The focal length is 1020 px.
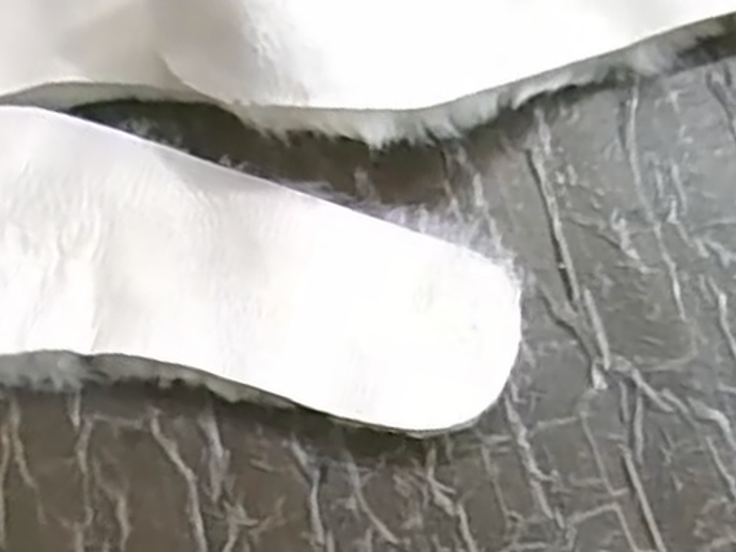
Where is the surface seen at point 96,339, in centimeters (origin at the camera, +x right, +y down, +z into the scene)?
(-8.7, 2.0, 34.0)

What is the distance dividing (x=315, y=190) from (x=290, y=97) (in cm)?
4.2

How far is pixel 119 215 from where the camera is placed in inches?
13.81

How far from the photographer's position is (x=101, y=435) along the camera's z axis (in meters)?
0.347

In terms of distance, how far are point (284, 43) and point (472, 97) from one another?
0.065 metres

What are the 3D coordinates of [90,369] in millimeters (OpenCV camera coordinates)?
(-90, 30, 343)

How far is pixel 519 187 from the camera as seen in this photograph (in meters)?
0.355

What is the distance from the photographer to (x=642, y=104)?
359 millimetres

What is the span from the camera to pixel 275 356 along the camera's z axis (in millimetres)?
331

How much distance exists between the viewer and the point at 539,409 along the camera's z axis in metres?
0.331

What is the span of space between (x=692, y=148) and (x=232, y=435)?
186 mm

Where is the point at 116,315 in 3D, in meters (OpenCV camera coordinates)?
(-0.082, 0.013, 0.342)

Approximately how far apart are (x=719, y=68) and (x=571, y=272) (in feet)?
0.312

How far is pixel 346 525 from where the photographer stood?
0.327 m

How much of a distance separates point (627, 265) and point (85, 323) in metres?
0.180

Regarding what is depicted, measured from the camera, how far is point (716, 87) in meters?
0.357

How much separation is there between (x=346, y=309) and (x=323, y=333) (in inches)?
0.43

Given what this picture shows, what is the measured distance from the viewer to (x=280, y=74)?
0.318 meters
